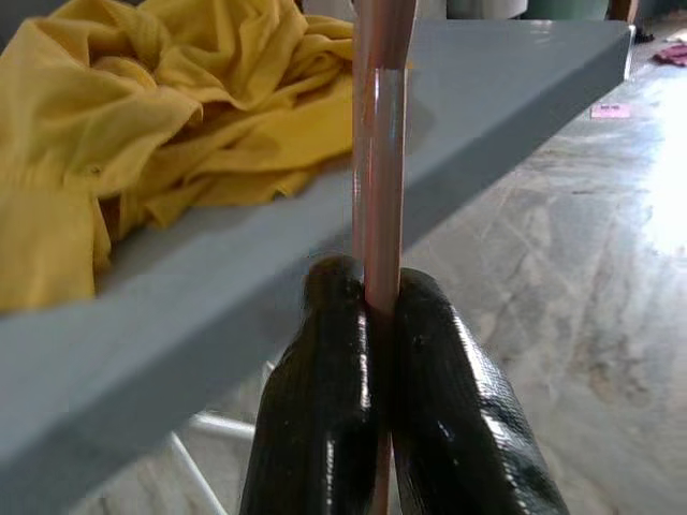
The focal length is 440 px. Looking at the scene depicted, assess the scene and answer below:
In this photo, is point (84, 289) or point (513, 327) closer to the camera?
point (84, 289)

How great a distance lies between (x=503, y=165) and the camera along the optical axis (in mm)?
267

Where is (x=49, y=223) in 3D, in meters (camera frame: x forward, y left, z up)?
(0.195, 0.135, 0.015)

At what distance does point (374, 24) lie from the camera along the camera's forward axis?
71 mm

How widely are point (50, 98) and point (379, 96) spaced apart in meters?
0.199

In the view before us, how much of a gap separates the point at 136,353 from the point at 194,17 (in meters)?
0.218

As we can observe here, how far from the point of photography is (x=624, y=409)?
0.822m

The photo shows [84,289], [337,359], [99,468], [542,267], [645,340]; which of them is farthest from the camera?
[542,267]

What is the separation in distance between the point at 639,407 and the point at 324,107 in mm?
888

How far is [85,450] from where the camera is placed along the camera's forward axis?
148mm

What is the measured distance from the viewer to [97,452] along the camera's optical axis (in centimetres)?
15.1

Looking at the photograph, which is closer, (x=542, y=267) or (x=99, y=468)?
(x=99, y=468)

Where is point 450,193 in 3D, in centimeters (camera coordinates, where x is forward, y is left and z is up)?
(24.2, -5.7, 3.5)

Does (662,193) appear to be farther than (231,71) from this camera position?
Yes

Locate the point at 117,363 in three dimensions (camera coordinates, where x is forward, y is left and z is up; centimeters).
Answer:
(15.6, 8.3, -3.9)

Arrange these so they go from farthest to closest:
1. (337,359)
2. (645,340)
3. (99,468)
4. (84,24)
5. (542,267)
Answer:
1. (542,267)
2. (645,340)
3. (84,24)
4. (99,468)
5. (337,359)

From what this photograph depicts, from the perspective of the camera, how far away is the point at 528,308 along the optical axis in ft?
3.394

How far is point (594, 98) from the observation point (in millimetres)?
314

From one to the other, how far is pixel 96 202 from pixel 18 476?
0.113 m

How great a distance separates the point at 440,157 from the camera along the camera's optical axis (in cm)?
23.4

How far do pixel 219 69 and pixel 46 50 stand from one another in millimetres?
88

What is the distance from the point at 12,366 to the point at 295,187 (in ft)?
0.462

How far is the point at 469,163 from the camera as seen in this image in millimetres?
246
